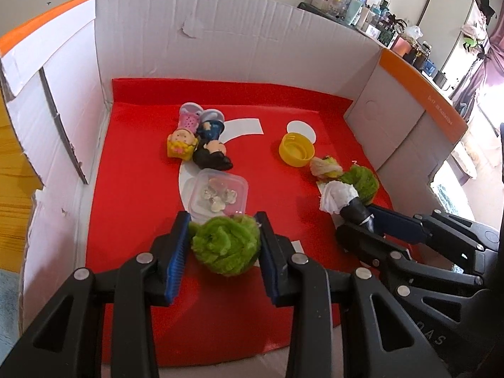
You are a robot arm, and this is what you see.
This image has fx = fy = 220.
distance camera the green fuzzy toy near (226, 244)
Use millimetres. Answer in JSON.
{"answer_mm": 86}
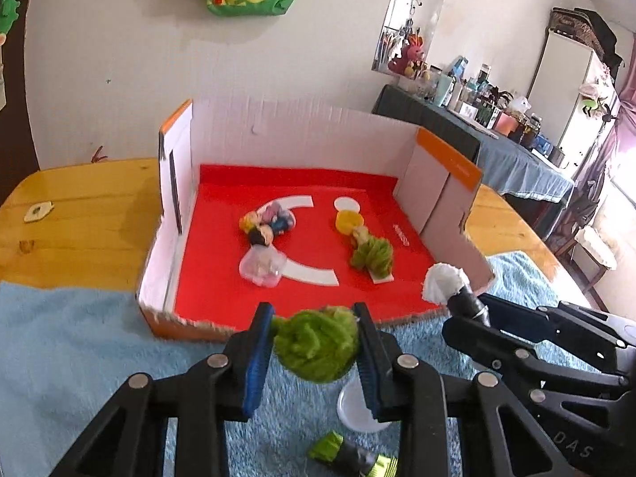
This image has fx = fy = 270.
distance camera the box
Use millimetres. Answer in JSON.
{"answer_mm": 296}
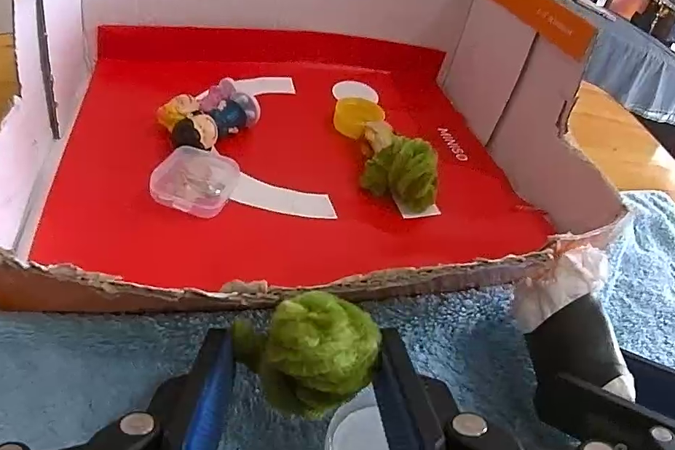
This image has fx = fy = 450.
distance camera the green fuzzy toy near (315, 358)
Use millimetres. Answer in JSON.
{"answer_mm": 97}
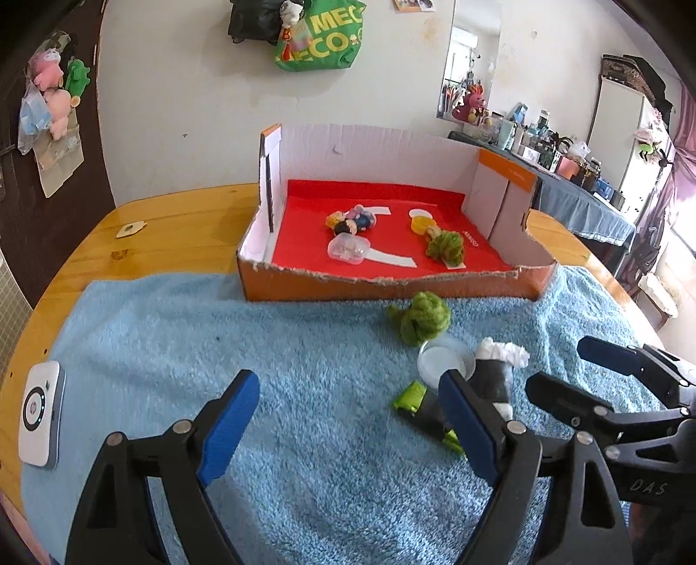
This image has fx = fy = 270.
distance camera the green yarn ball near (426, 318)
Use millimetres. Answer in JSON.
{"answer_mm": 160}
